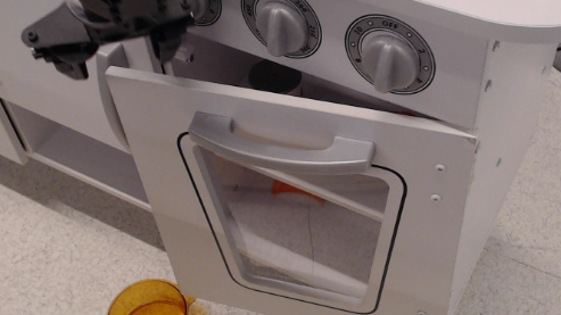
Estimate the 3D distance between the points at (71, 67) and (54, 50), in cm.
1.8
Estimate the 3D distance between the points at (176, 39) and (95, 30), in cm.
5.9
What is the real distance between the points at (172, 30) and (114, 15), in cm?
8.5
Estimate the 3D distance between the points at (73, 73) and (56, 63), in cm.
2.8
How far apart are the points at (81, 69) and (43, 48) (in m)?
0.03
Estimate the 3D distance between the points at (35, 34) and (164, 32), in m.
0.08
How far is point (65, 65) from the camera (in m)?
0.43
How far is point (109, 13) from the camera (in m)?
0.35
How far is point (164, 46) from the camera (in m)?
0.45
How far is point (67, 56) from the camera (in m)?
0.42
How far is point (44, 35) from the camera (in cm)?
40.7
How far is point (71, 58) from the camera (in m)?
0.42
